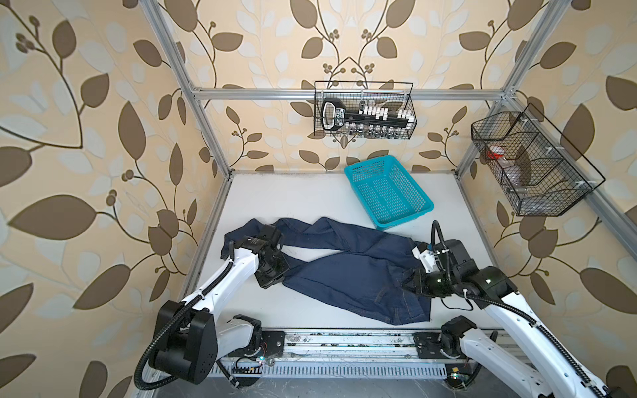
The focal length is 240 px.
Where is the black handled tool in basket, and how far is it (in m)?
(333, 110), 0.842 m
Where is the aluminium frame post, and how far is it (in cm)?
(153, 9), 72.4 cm
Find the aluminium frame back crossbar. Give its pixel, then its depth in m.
(198, 95), 0.931 m
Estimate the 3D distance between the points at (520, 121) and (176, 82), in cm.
121.9
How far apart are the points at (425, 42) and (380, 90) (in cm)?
20.2
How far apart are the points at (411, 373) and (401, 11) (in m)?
1.08
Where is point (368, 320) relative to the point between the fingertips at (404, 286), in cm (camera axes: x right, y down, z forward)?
-10.0, 13.6, 6.4
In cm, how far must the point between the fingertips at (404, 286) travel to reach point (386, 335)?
18.4
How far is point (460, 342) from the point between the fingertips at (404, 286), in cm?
18.9
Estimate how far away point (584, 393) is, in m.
0.39
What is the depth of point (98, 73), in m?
0.58
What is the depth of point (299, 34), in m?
0.80
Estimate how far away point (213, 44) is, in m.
0.82
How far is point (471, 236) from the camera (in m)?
1.01
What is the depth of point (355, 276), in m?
0.86
